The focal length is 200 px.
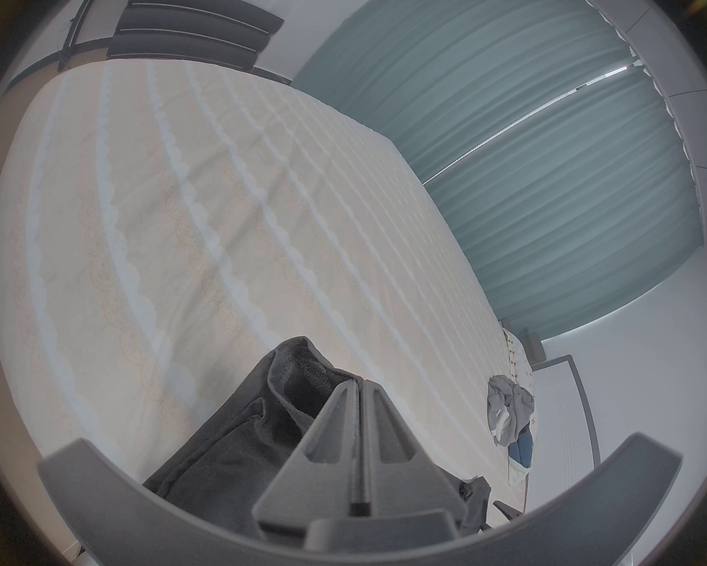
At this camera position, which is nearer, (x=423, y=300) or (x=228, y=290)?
(x=228, y=290)

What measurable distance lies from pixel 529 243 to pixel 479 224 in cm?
40.7

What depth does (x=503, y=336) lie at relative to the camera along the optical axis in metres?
1.167

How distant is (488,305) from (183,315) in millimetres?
1412

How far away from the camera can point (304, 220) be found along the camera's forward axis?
24.9 centimetres

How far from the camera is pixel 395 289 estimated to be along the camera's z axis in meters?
0.340

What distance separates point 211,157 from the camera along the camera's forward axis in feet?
0.577

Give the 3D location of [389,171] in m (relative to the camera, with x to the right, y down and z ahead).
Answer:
(0.130, -0.407, 0.666)

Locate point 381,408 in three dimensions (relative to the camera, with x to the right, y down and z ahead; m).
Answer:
(0.010, 0.048, 0.068)

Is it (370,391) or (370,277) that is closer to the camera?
(370,391)

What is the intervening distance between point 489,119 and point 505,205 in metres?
0.611

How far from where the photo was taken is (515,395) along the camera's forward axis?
488 millimetres

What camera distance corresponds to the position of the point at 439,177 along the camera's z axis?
1.286 m

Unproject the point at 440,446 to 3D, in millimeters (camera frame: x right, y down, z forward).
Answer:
(141, 269, 256)

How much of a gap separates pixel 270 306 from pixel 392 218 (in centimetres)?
38.3

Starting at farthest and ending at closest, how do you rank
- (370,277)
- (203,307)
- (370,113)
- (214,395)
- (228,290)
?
1. (370,113)
2. (370,277)
3. (228,290)
4. (203,307)
5. (214,395)

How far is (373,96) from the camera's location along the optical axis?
1212 mm

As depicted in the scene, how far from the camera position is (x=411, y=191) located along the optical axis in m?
0.784

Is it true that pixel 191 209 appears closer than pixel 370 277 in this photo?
Yes

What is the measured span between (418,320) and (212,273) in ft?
1.067

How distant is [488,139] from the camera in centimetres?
100.3

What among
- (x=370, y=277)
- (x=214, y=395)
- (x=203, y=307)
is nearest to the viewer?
(x=214, y=395)

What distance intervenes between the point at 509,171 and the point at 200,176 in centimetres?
162.5
